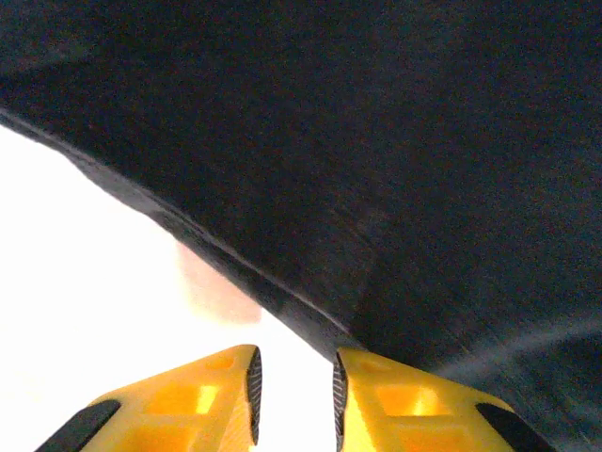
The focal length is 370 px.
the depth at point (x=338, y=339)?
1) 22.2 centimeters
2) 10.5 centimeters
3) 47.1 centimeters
2
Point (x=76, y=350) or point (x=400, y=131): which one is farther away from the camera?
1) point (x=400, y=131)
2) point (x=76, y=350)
2
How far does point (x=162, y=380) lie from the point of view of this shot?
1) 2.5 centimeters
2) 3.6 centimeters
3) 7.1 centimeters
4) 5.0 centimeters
3
